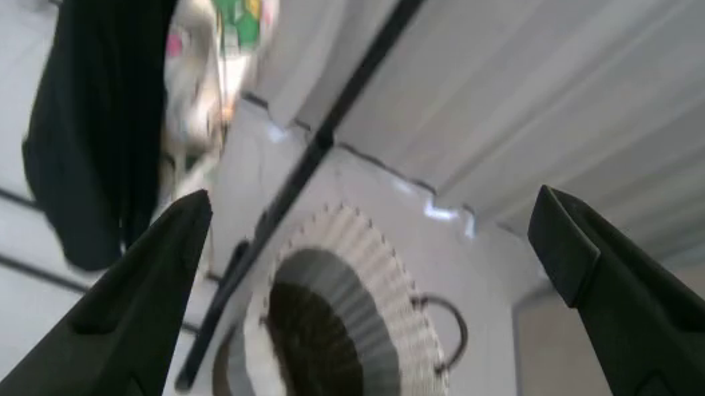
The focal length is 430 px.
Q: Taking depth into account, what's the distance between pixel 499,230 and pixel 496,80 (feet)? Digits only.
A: 2
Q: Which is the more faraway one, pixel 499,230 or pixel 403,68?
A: pixel 499,230
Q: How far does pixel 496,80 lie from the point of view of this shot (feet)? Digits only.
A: 4
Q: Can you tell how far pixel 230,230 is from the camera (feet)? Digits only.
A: 4
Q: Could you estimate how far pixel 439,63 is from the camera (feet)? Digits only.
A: 4
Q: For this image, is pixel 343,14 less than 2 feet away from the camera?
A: no
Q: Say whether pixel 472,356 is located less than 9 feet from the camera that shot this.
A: yes
